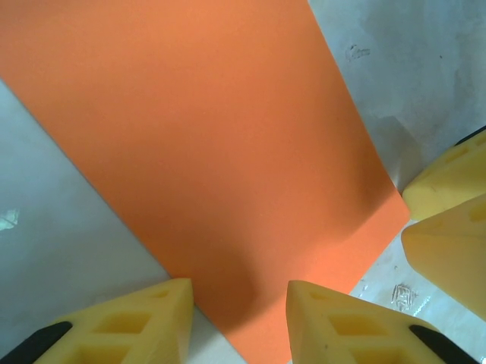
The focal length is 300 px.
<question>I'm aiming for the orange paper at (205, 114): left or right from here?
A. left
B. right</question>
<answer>A</answer>
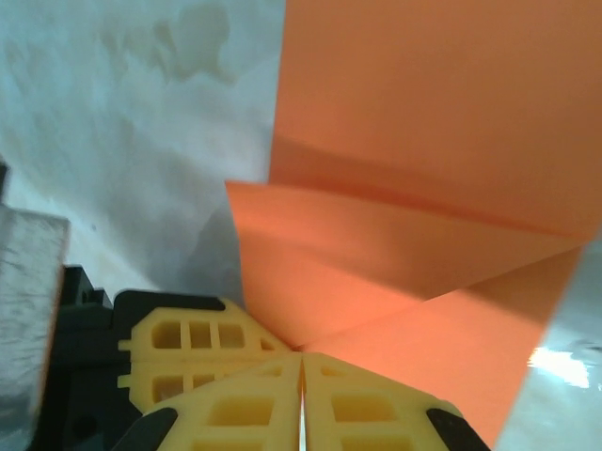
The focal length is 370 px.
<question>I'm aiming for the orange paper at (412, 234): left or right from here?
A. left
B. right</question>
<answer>B</answer>
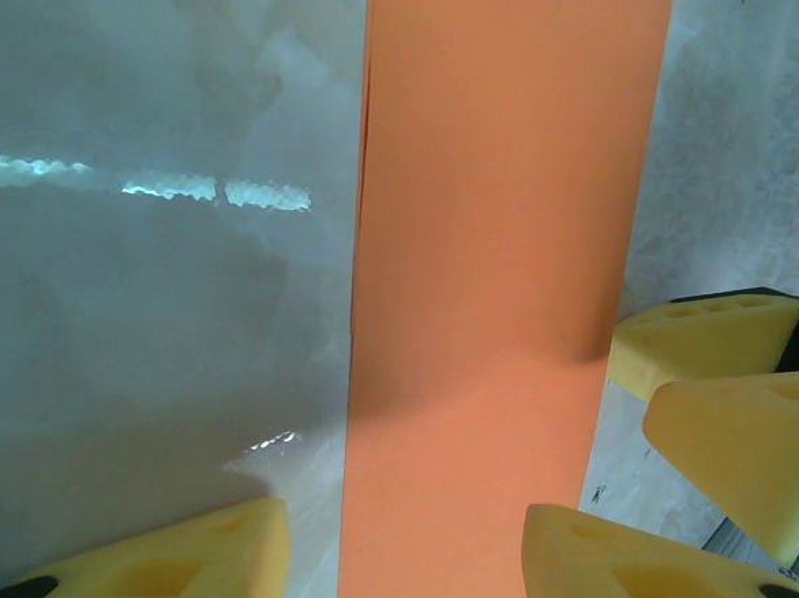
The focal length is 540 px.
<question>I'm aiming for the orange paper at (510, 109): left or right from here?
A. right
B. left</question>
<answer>A</answer>
